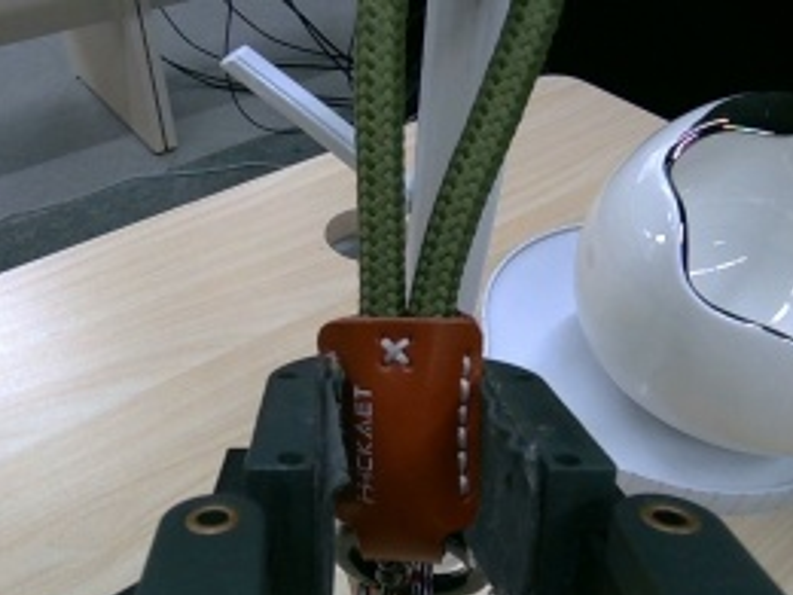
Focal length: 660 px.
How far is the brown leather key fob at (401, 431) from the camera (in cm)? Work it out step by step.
True span ≈ 3.5 cm
Edge pixels: (401, 318), (401, 559)
Span in the image = 559 - 318 = 241 px
Depth = focal length · true span / span in the image = 660 · 3.5 / 241 = 9.6 cm
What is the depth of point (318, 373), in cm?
9.5
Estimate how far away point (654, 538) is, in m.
0.066
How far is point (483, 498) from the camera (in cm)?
9.3
